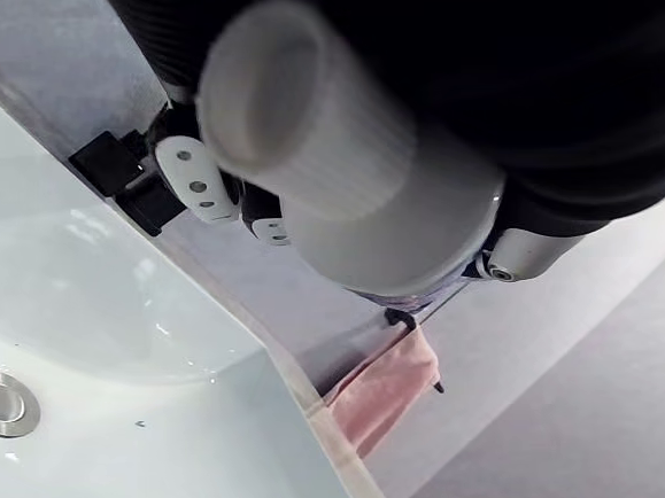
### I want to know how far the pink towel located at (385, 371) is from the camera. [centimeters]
73.9 centimeters.

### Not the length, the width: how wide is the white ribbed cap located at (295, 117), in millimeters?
29 millimeters.

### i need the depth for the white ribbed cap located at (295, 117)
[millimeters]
55 millimeters.

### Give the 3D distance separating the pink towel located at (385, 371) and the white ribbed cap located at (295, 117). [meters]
0.743 meters.

